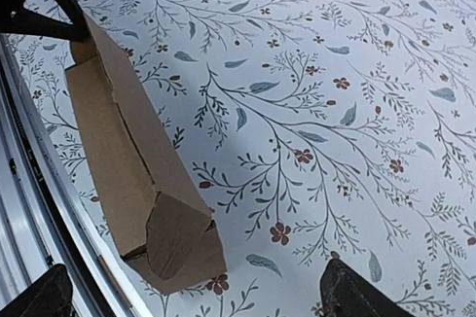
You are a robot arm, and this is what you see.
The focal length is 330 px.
Checking: how far is the cardboard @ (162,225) from my camera right now (millimetres)?
about 149 millimeters
For this frame, decide whether the end effector is aligned with the cardboard to within 40 millimeters. Reply YES or NO.
YES
